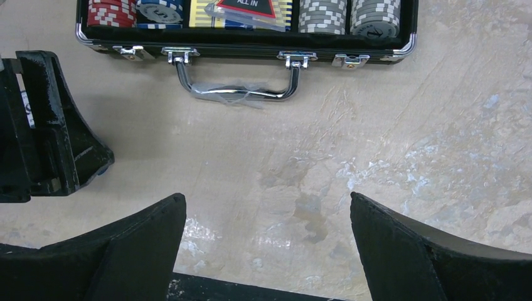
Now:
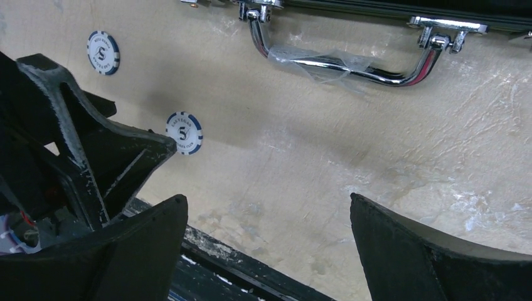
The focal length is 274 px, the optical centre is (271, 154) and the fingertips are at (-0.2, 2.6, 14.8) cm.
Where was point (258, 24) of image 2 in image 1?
[183, 67]
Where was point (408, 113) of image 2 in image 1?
[292, 116]
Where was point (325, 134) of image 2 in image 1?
[241, 142]
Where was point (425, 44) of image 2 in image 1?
[289, 66]
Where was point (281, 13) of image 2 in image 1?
[197, 63]
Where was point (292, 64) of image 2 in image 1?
[210, 94]
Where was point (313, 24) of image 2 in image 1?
[220, 69]
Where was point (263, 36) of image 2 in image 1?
[186, 75]
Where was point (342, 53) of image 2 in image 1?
[243, 82]
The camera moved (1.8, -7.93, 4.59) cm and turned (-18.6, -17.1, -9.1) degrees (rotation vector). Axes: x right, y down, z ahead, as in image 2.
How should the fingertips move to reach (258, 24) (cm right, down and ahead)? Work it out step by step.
Same point in image 1: (183, 67)
Lens distortion: small
With the camera's turn undone = (183, 67) rotated by (18.6, 17.1, 9.1) degrees = (284, -48)
Disparity in y = -48 - 24 = -72 px
Pixels from centre = -48 - 154 = -202 px
Depth = (focal length × move down - pixels from centre × move ahead) / disparity = (274 × (-7.93) - (-202) × 4.59) / (-72) = (-2172.82 - (-927.18)) / (-72) = -1245.64 / (-72) = 17.3 cm
Right of the camera = (x - centre x) × depth / focal length = (258 - 271) × 17.3 / 274 = -0.8 cm
Down from the camera = (y - centre y) × depth / focal length = (24 - 154) × 17.3 / 274 = -8.2 cm
Offset = (right, down, depth) - fingertips = (-0.8, -8.2, 17.3) - (-0.2, 2.6, 14.8) = (-0.6, -10.8, 2.5) cm
Would closing now pinch that exact spot? no
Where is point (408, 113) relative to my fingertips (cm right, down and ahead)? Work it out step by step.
Same point in image 1: (292, 116)
Lens distortion: small
With the camera's turn undone = (292, 116) rotated by (18.6, 17.1, 9.1) degrees = (402, 22)
Disparity in y = 22 - 113 = -91 px
Pixels from centre = 22 - 154 = -132 px
Depth = (focal length × move down - pixels from centre × move ahead) / disparity = (274 × (-7.93) - (-132) × 4.59) / (-91) = (-2172.82 - (-605.88)) / (-91) = -1566.94 / (-91) = 17.2 cm
Right of the camera = (x - centre x) × depth / focal length = (408 - 271) × 17.2 / 274 = 8.6 cm
Down from the camera = (y - centre y) × depth / focal length = (113 - 154) × 17.2 / 274 = -2.6 cm
Offset = (right, down, depth) - fingertips = (8.6, -2.6, 17.2) - (-0.2, 2.6, 14.8) = (8.8, -5.2, 2.4) cm
Would closing now pinch that exact spot? no
